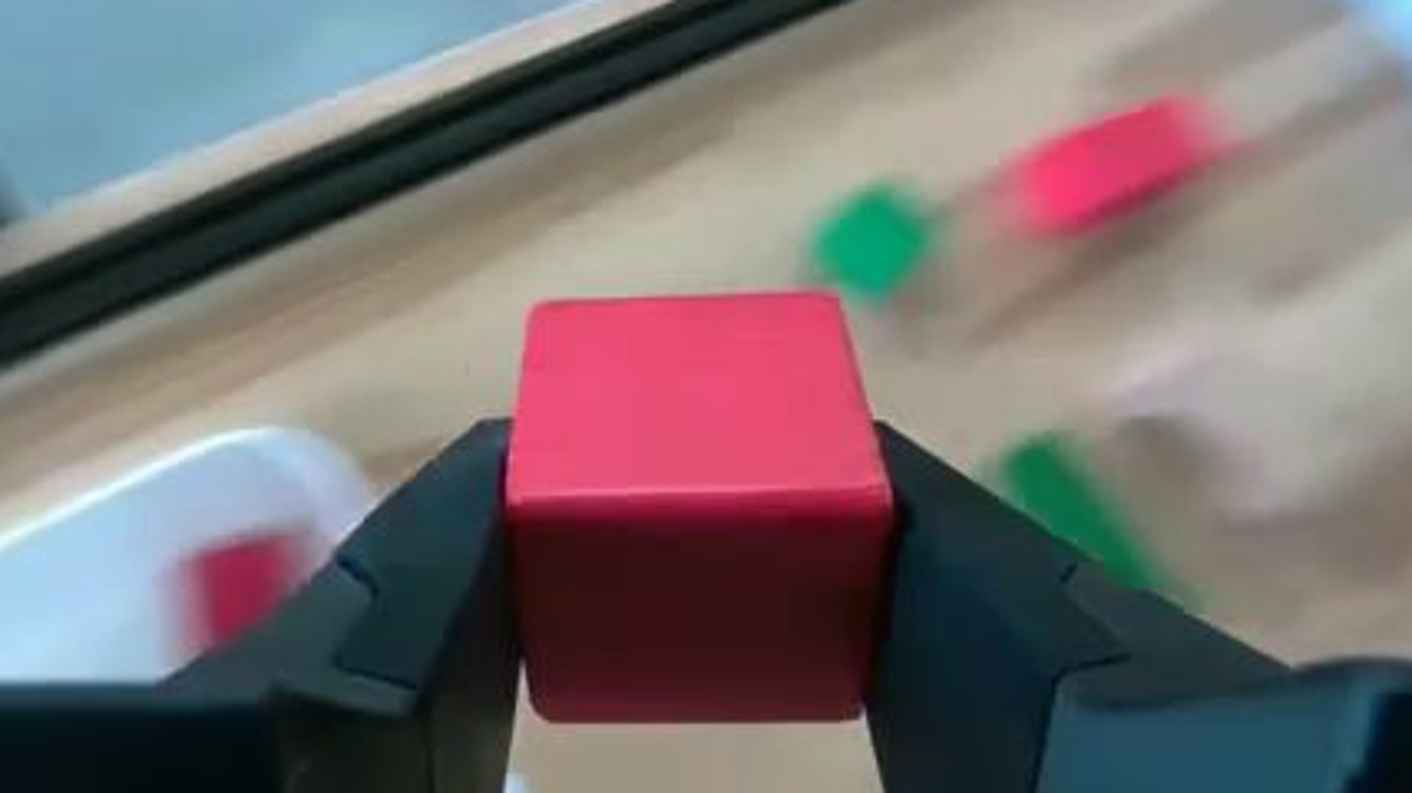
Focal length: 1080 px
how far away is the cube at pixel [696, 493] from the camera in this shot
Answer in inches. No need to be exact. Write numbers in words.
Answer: three inches
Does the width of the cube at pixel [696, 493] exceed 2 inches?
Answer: nope
